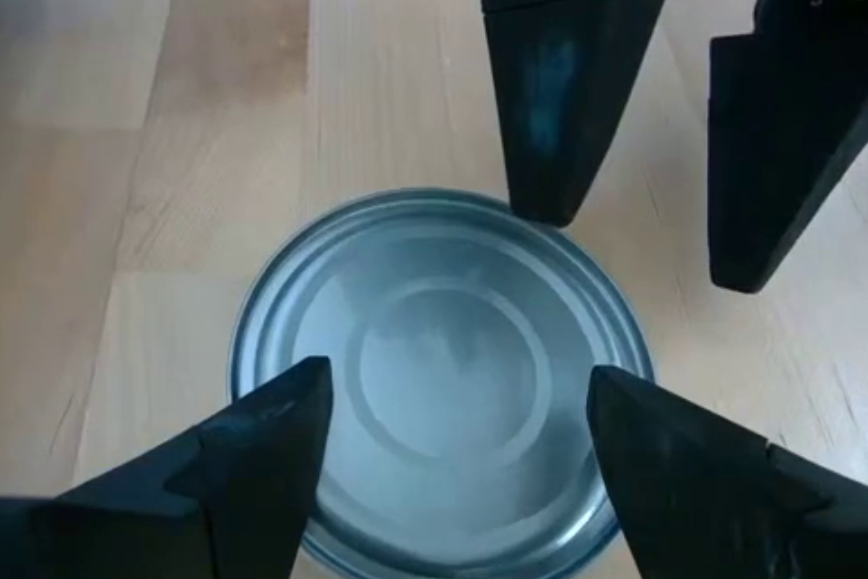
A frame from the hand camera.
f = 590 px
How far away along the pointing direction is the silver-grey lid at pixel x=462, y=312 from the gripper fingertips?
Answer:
0.9 cm.
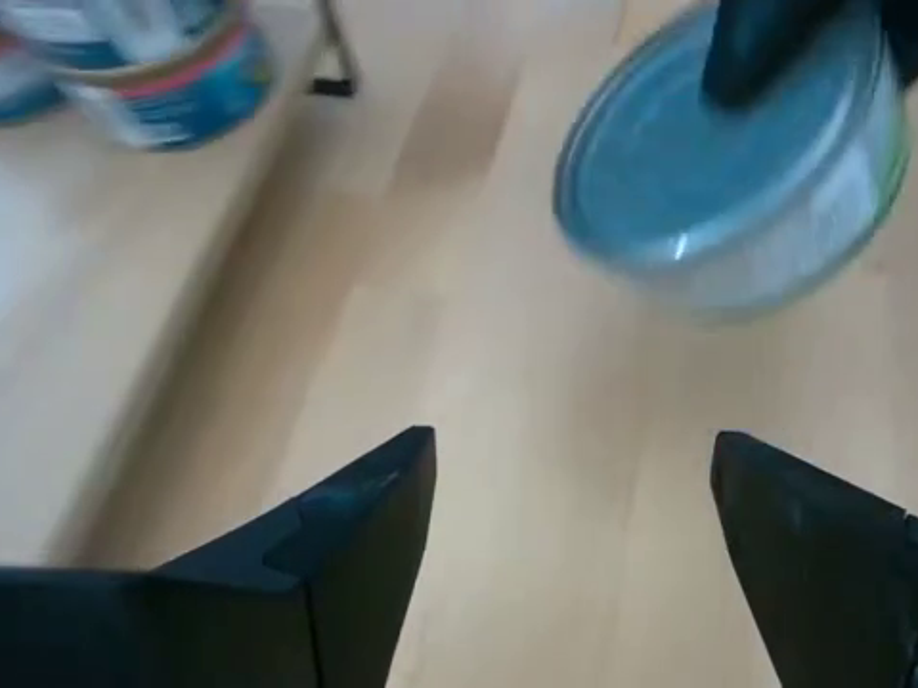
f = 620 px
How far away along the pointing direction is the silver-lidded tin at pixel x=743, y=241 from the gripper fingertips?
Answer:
4.1 cm.
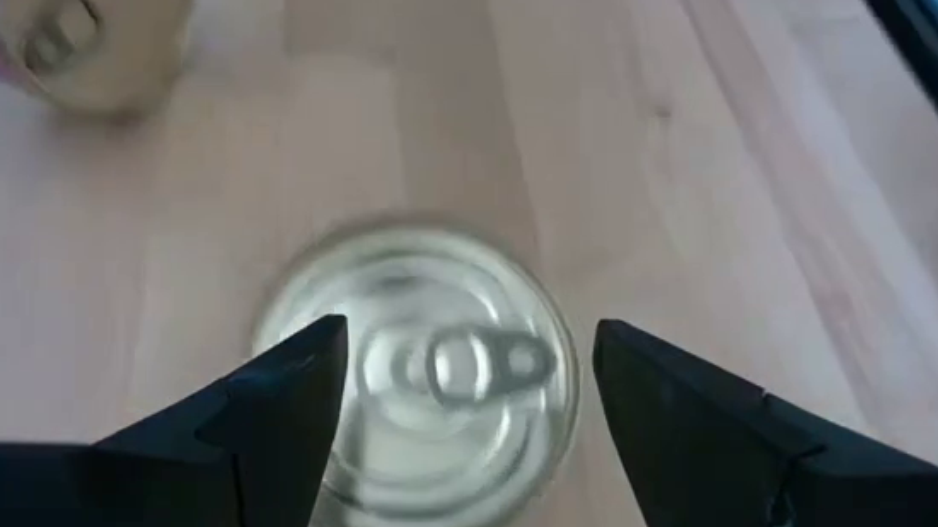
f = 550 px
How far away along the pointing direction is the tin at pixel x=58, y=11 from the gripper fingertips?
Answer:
9.6 cm.
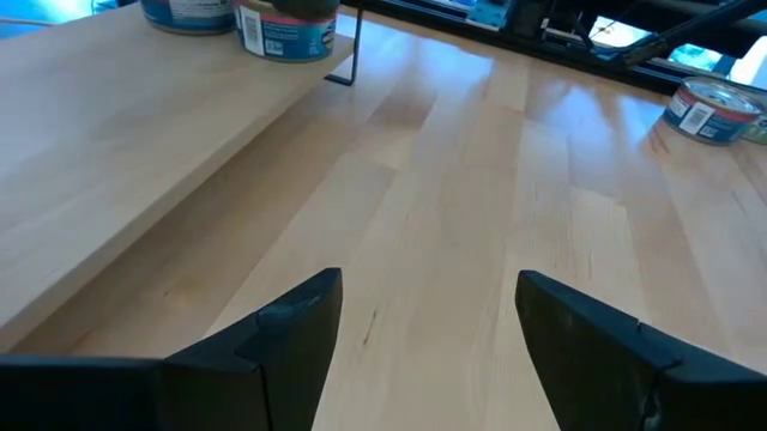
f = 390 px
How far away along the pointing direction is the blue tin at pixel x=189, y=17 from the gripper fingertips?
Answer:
25.2 cm.
